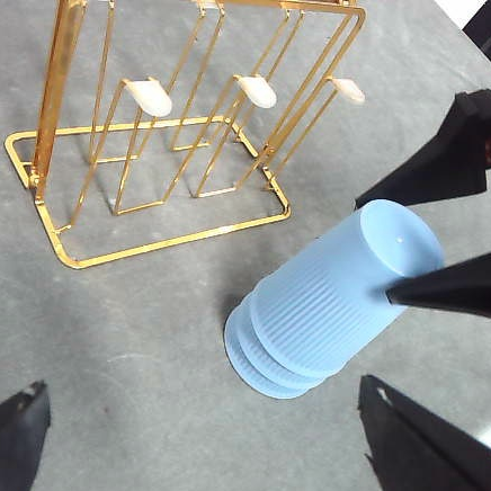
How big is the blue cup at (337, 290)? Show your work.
Real size ≈ 16.1 cm
Opposite edges: (243, 377), (417, 217)
Apparent size = √((417 - 243)² + (377 - 217)²) = 236 px
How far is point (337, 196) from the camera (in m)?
0.537
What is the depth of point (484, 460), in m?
0.084
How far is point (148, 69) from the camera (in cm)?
52.6
